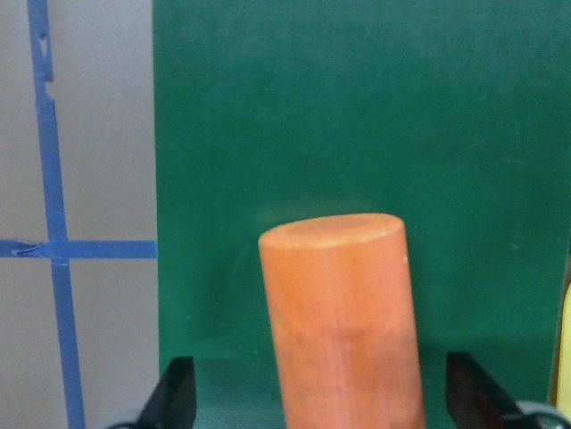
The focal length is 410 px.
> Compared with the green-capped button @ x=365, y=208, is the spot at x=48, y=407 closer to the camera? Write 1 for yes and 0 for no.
Green-capped button not visible.
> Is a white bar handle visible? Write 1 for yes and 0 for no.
0
> Find a plain orange cylinder. Give the pixel, then the depth in cm.
x=343, y=312, 12.4 centimetres
> Is it more than 30 centimetres from the camera to the spot at x=59, y=102? Write 1 for yes and 0 for no.
0
